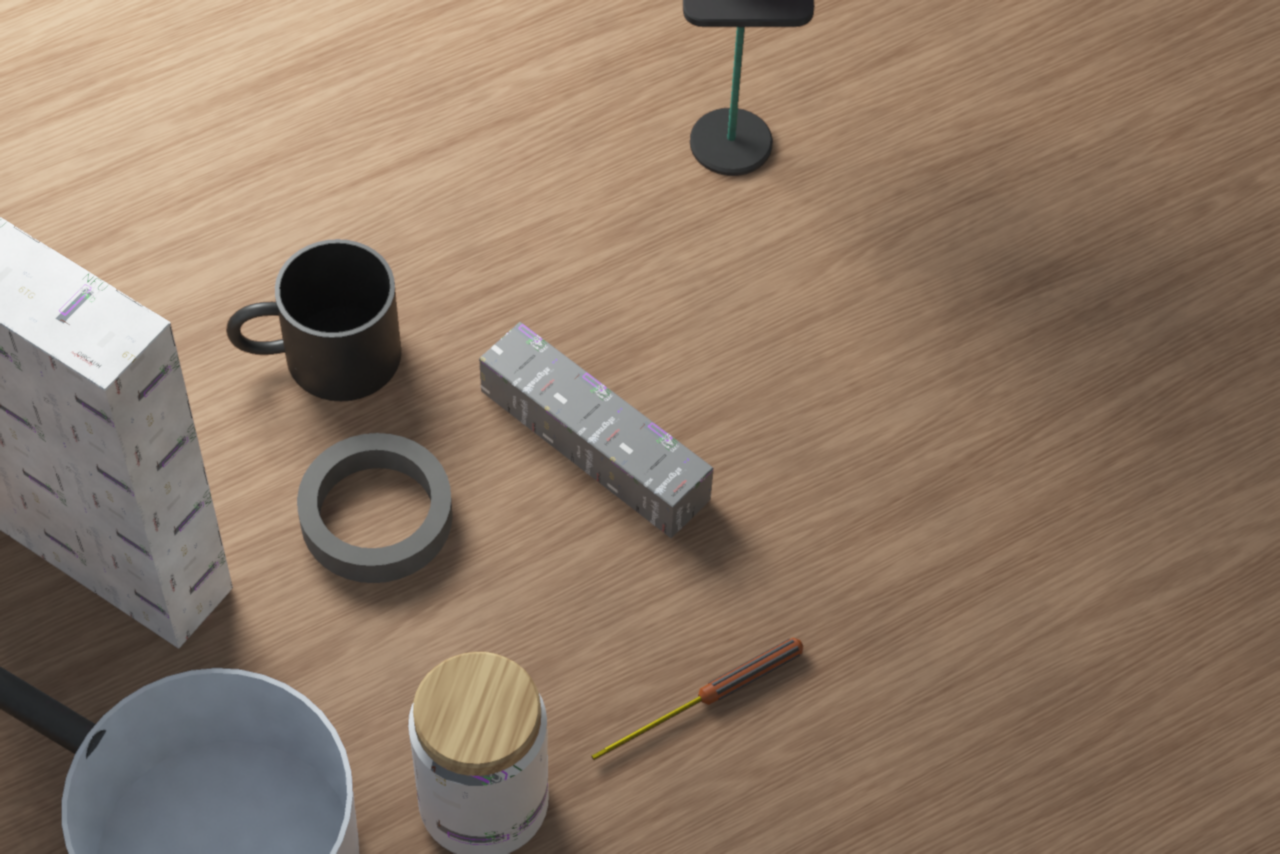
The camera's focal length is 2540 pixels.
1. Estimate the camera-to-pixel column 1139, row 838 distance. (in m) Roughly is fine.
Roughly 1.6 m
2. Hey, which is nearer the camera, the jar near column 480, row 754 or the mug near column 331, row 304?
The jar
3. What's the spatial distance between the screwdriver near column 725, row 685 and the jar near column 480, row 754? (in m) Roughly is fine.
Roughly 0.2 m
